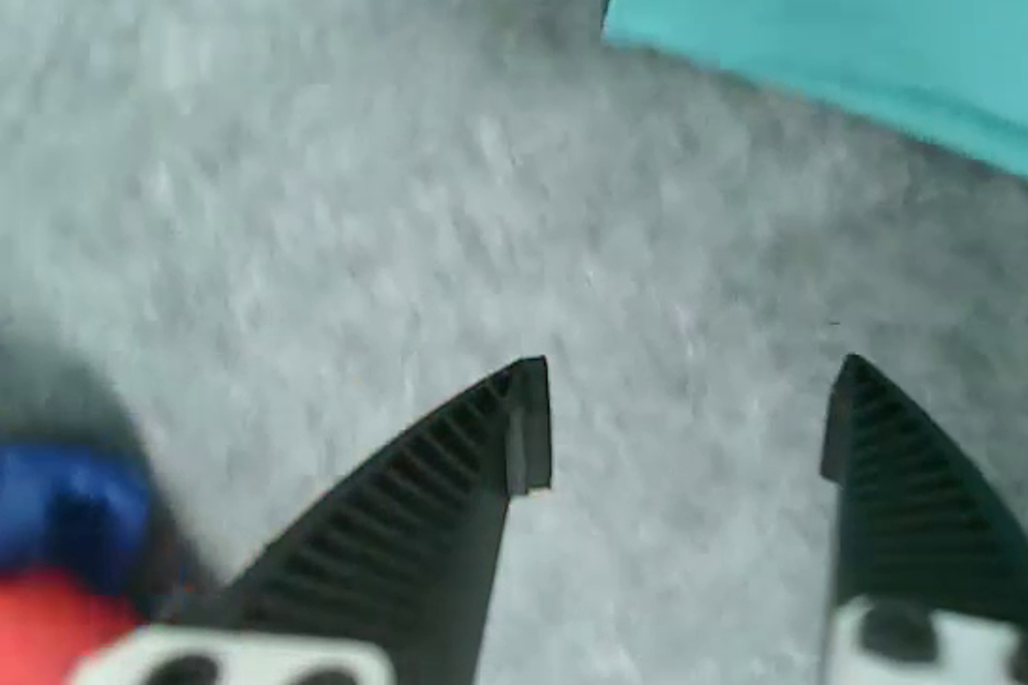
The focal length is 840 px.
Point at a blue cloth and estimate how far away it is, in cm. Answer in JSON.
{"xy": [77, 505], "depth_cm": 17.6}
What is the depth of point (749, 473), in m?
0.20
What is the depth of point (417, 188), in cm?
17.3
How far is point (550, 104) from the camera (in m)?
0.17
